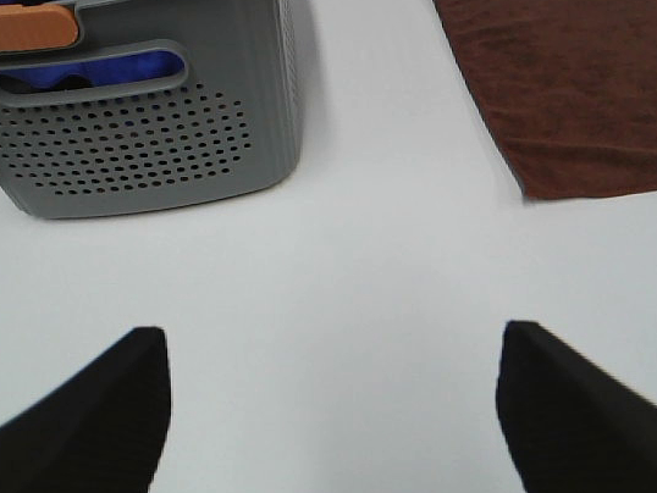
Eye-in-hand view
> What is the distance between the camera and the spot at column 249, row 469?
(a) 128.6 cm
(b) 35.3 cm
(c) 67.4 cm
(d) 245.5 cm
(b) 35.3 cm
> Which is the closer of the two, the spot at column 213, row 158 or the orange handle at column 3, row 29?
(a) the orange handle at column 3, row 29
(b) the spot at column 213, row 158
(a) the orange handle at column 3, row 29
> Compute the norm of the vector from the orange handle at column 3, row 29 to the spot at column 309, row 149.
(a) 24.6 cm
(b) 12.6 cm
(a) 24.6 cm
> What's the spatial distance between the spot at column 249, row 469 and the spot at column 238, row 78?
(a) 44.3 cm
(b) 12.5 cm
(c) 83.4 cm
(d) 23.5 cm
(d) 23.5 cm
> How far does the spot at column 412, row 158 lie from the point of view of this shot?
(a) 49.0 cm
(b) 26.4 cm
(a) 49.0 cm
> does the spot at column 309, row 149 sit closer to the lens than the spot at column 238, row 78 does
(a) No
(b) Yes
(a) No
